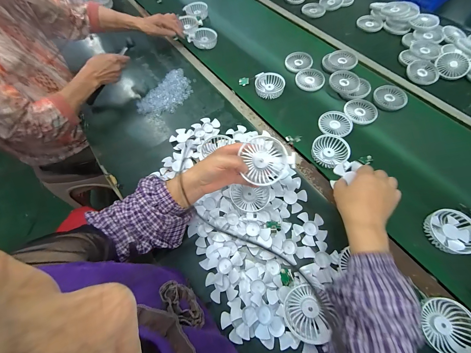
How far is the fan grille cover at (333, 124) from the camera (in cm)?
58.8
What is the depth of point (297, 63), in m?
0.70
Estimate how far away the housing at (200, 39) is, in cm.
77.7
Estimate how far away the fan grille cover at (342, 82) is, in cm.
65.1
